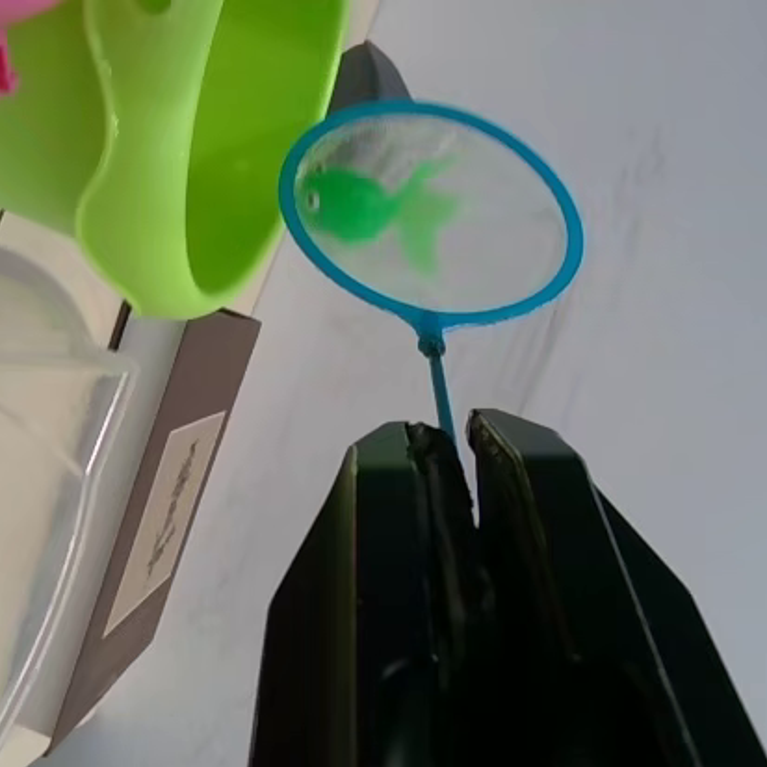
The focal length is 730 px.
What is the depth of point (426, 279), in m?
0.171
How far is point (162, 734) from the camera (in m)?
0.675
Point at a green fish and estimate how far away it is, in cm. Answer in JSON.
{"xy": [346, 205], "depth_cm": 17.0}
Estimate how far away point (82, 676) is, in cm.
47.4
